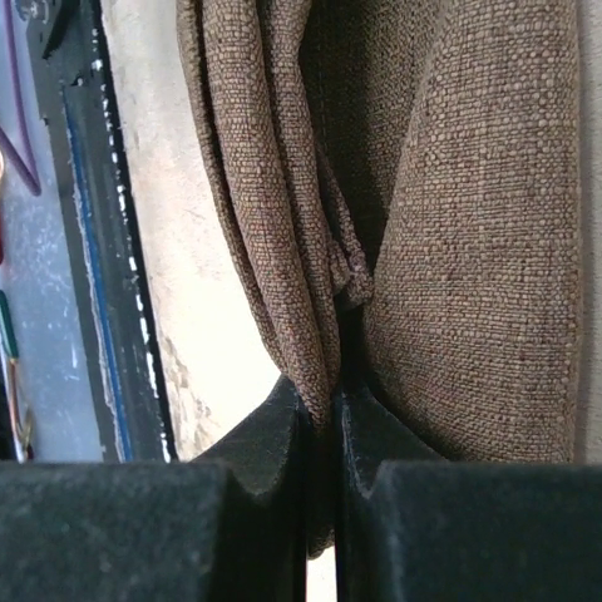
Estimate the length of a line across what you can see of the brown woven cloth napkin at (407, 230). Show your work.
True size ≈ 6.8 cm
Edge pixels: (225, 230), (578, 230)
Apparent size = 578 − 225 = 353 px
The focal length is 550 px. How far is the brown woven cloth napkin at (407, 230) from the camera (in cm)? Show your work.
Depth = focal length × true size ÷ apparent size = 550 × 6.8 ÷ 353 = 10.6 cm
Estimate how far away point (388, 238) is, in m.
0.110
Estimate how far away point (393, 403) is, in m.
0.115
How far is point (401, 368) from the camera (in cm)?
11.2
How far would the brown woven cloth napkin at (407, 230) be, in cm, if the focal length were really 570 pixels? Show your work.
Depth = focal length × true size ÷ apparent size = 570 × 6.8 ÷ 353 = 11.0 cm
